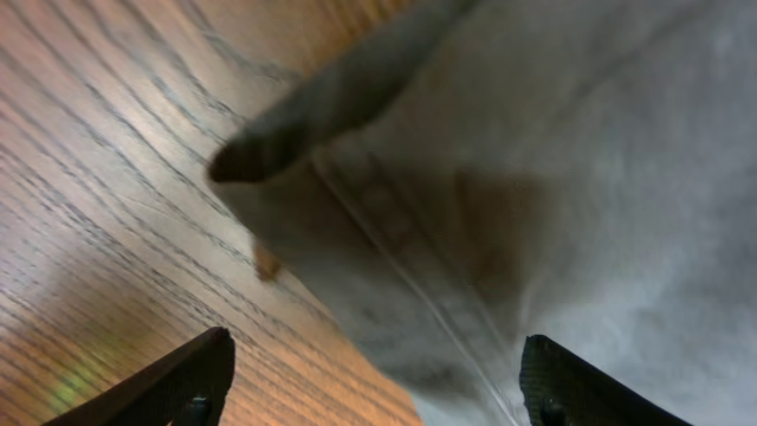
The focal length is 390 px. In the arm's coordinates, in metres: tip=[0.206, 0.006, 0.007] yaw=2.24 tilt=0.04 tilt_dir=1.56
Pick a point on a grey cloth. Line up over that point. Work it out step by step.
Grey cloth: at (492, 185)
Going straight down, the gripper lands at: (375, 310)
Offset right in the image ≈ 0.028 m
Offset up in the image ≈ 0.038 m
Image right, in the arm's axes = (cos(yaw), sin(yaw)) = (cos(2.24), sin(2.24)) = (-0.620, 0.784)
Image up, in the arm's axes = (-sin(yaw), cos(yaw)) = (-0.784, -0.620)
Move = offset right × image right + offset up × image up = 0.028 × (-0.620, 0.784) + 0.038 × (-0.784, -0.620) = (-0.047, -0.002) m
Goal = tip + move = (0.206, 0.006) + (-0.047, -0.002) = (0.159, 0.004) m
Length of the move = √((-0.047)² + (-0.002)²) = 0.047 m
Lined up before moving (within 0.02 m)? 0.047 ≥ 0.02, so no
